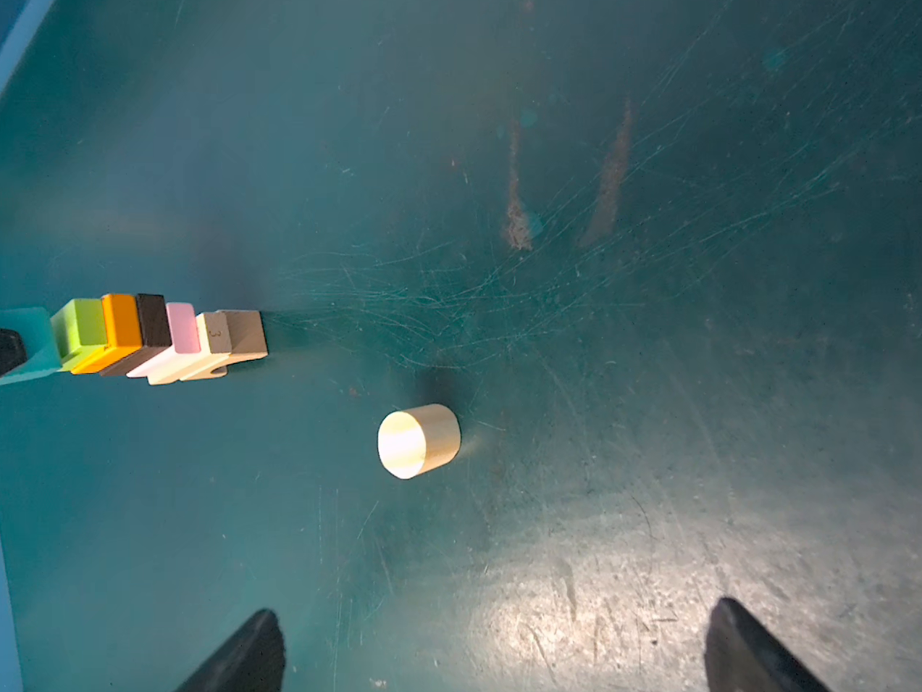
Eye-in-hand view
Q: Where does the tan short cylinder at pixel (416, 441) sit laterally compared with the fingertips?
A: 1.1 inches to the left
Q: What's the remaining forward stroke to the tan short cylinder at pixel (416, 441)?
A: Roughly 5.0 inches
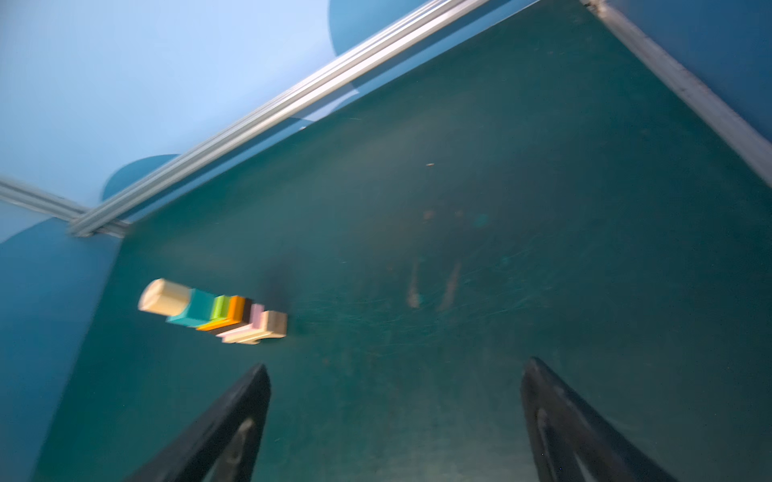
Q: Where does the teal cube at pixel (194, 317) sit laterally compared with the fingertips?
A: 8.4 inches to the left
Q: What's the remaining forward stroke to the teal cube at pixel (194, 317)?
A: Roughly 6.5 inches
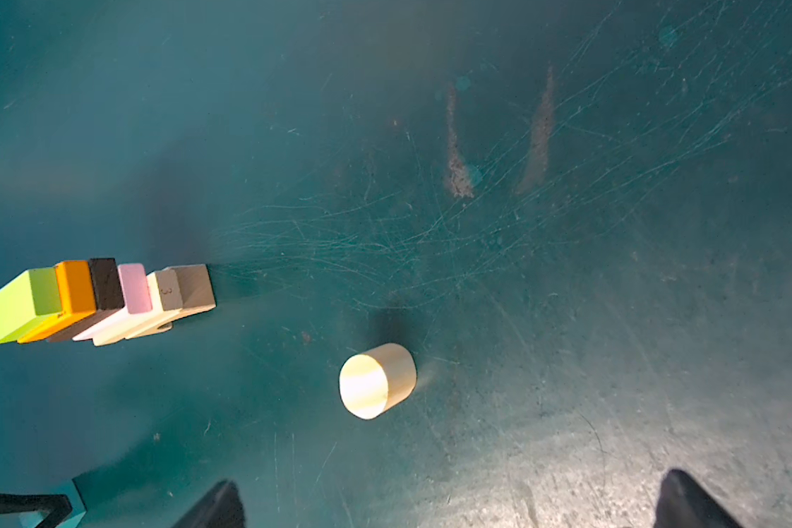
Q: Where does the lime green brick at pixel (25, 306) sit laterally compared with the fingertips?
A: 8.4 inches to the left
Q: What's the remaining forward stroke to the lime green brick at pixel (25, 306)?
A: Roughly 5.7 inches
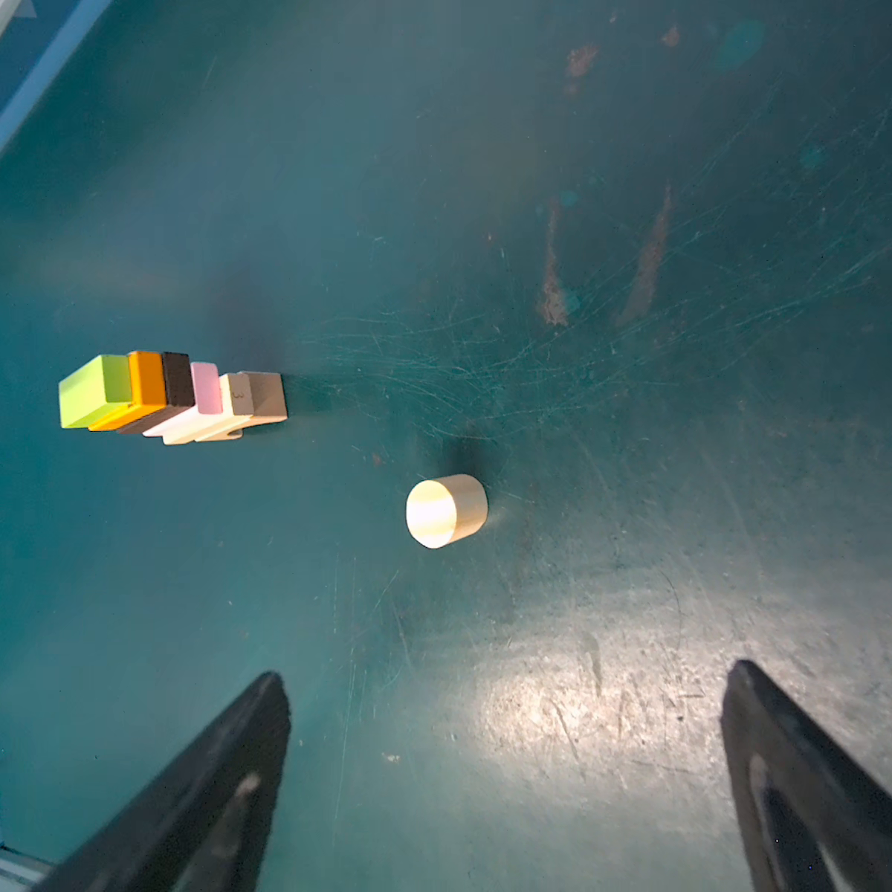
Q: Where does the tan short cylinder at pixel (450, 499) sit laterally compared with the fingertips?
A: 0.7 inches to the left
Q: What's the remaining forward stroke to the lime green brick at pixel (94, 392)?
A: Roughly 6.8 inches
